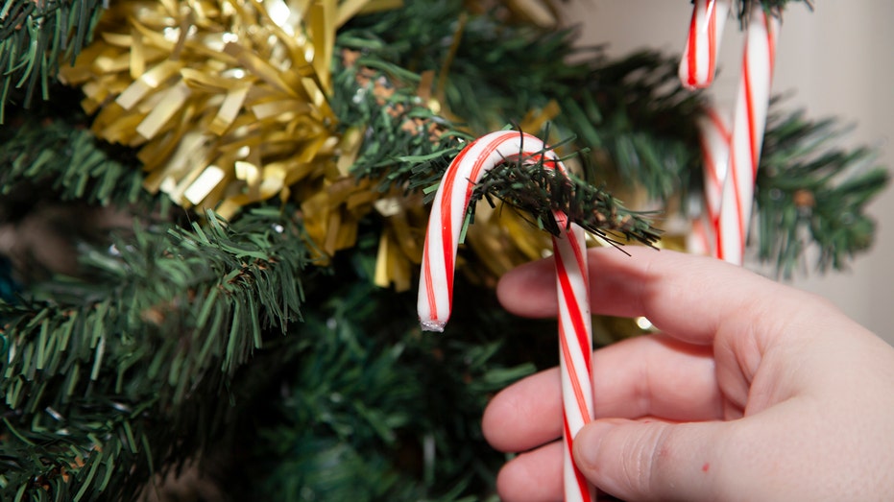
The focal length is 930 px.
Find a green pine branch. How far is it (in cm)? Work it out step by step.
Pixel: (560, 198)
Edge pixels: (485, 175), (660, 234)
Span in pixels = sqrt((660 - 485)**2 + (234 - 175)**2) = 185 px
Actual span ~ 5.1 cm
Distance = focal length * actual span / span in pixels = 930 * 5.1 / 185 = 25.6 cm
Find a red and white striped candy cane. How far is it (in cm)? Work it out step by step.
Pixel: (748, 133)
Edge pixels: (729, 260), (761, 9)
Span in pixels = sqrt((761 - 729)**2 + (260 - 9)**2) = 253 px
Actual span ~ 9.1 cm
Distance = focal length * actual span / span in pixels = 930 * 9.1 / 253 = 33.5 cm
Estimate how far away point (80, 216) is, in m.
0.375
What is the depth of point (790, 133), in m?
0.400
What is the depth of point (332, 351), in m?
0.352
